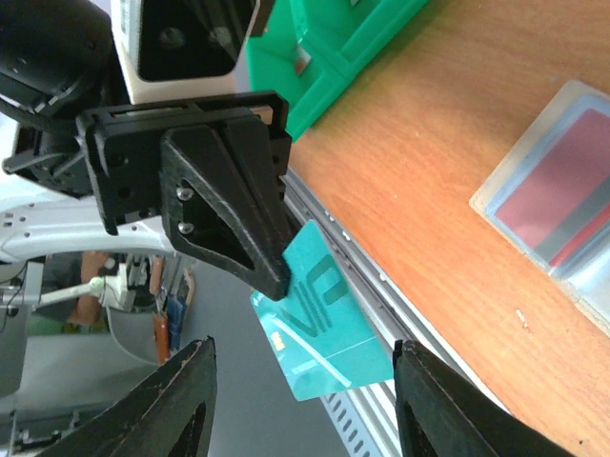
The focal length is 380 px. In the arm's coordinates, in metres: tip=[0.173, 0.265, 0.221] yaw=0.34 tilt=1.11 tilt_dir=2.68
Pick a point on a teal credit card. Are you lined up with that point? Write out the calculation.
Teal credit card: at (327, 347)
Spot straight below the gripper: (383, 353)
Offset right in the picture ≈ -0.028 m
Offset up in the picture ≈ 0.000 m
Picture right, in the arm's axes = (cos(yaw), sin(yaw)) = (cos(0.34), sin(0.34)) = (0.943, 0.333)
Picture up, in the arm's axes = (-sin(yaw), cos(yaw)) = (-0.333, 0.943)
Move = offset right · picture right + offset up · picture up = -0.028 · (0.943, 0.333) + 0.000 · (-0.333, 0.943) = (-0.026, -0.009) m
New position = tip + move = (0.173, 0.265) + (-0.026, -0.009) = (0.147, 0.256) m
Length of the move = √((-0.026)² + (-0.009)²) = 0.028 m
Lined up (within 0.02 m)? 0.028 ≥ 0.02, so no
